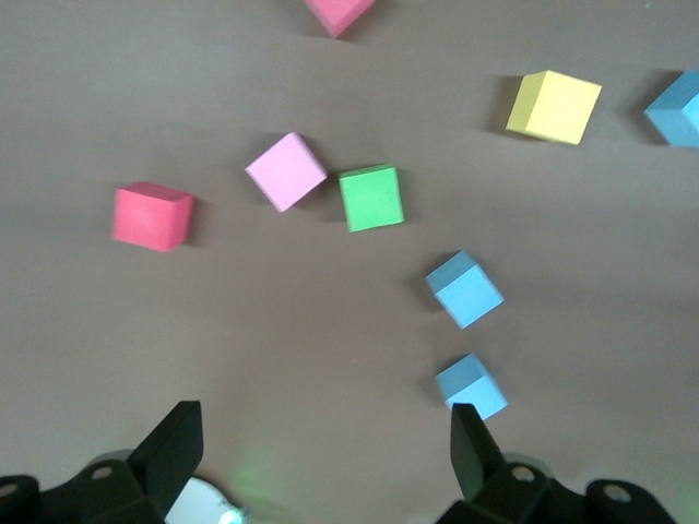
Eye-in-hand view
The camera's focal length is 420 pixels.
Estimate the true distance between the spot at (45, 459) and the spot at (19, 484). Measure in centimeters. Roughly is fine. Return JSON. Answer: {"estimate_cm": 72}
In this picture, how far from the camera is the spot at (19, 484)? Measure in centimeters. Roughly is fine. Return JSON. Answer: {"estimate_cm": 10}
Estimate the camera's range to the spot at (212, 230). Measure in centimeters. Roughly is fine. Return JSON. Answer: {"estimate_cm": 54}
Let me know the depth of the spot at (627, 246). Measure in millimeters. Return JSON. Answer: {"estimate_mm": 557}
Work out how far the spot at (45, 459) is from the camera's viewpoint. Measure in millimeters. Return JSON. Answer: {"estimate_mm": 646}
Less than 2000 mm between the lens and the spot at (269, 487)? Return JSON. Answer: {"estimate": true}
